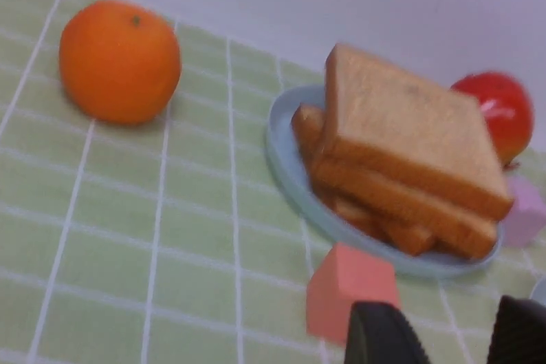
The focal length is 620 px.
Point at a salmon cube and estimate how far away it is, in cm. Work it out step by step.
Location: (340, 280)
Edges: (334, 344), (370, 255)
Span in the image = √((370 − 334)² + (344 − 255)²) = 96 px
Physical span ≈ 4.9 cm
Depth = focal length × physical span / span in the image = 620 × 4.9 / 96 = 31.6 cm
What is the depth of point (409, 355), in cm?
9.1
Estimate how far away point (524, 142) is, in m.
0.487
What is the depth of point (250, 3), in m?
0.543
